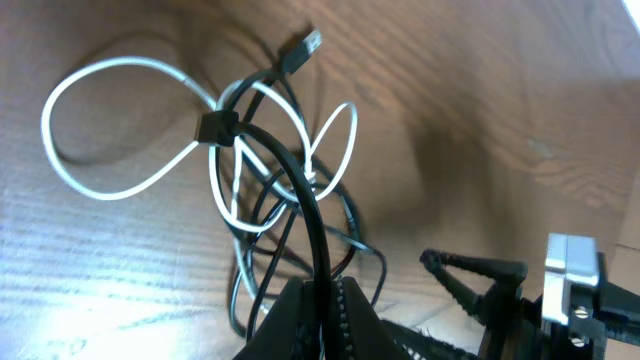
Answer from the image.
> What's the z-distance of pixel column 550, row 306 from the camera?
18 cm
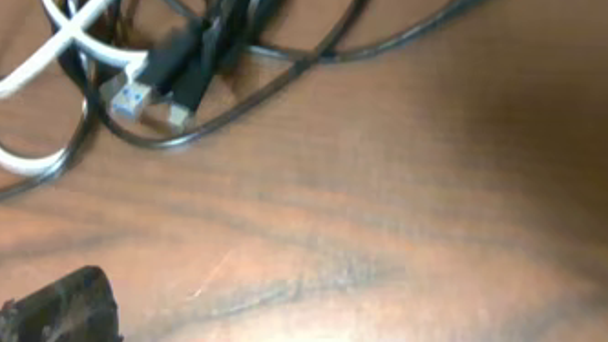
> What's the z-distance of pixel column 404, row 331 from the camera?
22 cm
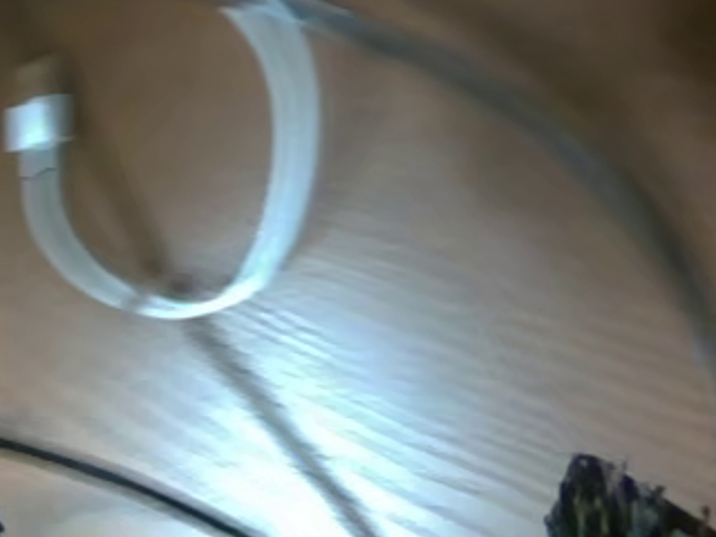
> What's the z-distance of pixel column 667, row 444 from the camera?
19 cm
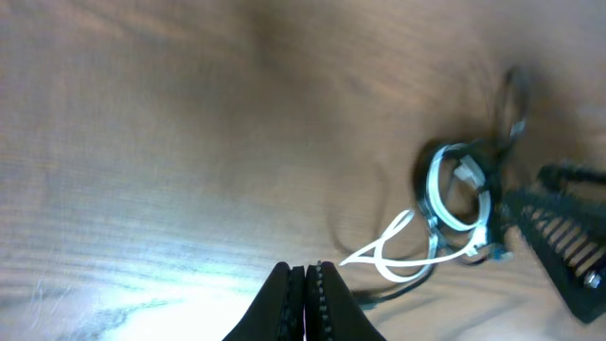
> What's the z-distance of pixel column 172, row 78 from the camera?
23 cm
